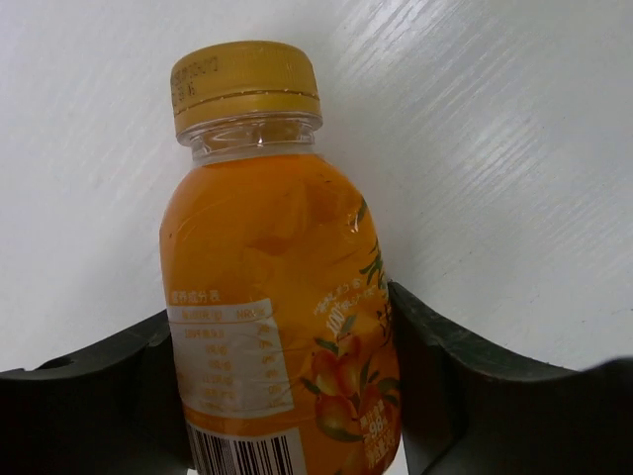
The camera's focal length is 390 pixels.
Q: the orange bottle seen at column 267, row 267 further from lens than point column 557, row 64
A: No.
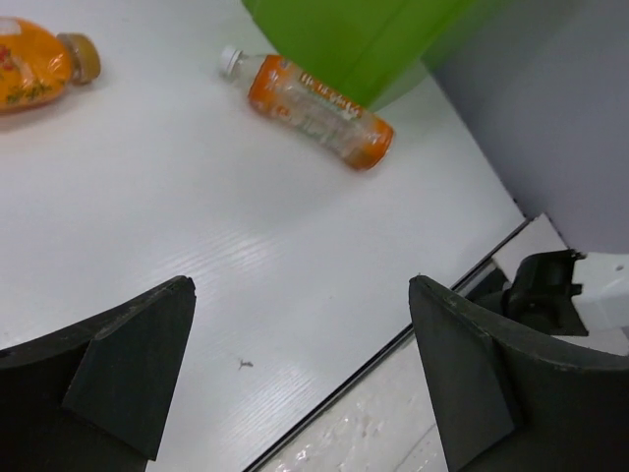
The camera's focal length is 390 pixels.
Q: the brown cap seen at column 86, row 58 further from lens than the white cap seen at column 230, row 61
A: No.
